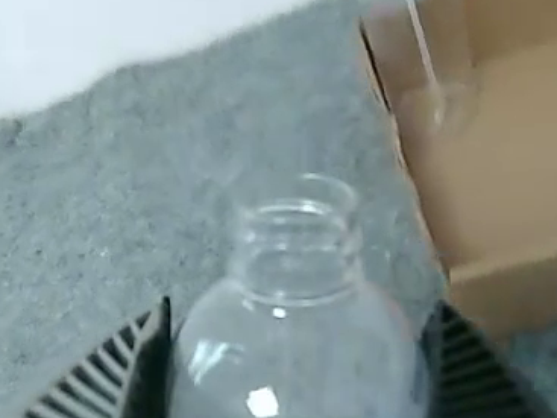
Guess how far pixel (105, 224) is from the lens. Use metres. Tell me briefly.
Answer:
From where the picture was taken, pixel (105, 224) is about 0.411 meters away.
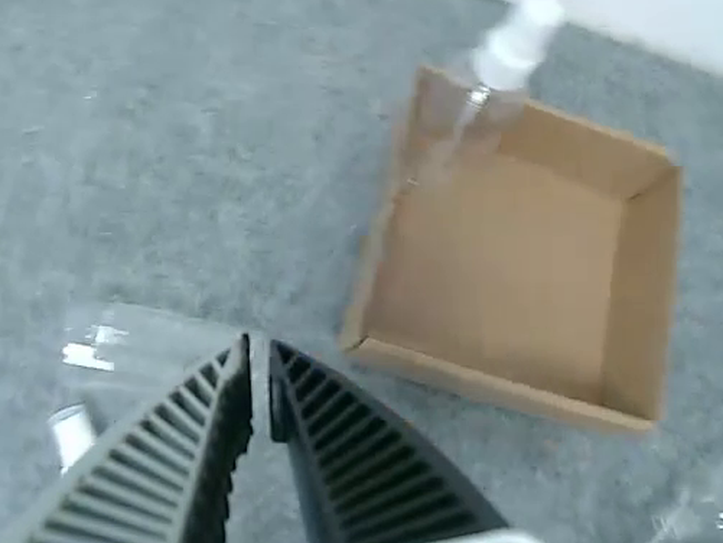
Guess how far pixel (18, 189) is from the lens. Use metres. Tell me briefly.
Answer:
From where the picture was taken, pixel (18, 189) is about 0.353 meters away.
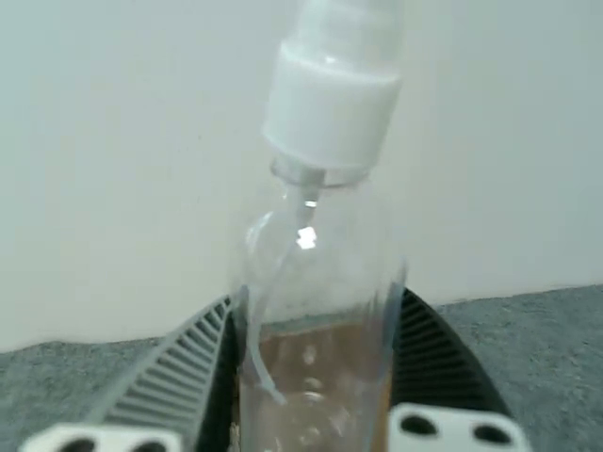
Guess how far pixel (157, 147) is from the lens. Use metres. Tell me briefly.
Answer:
From where the picture was taken, pixel (157, 147) is about 0.392 meters away.
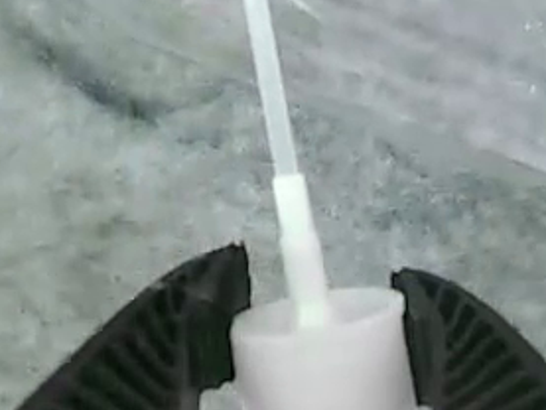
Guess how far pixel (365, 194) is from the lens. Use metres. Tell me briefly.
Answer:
From where the picture was taken, pixel (365, 194) is about 0.197 meters away.
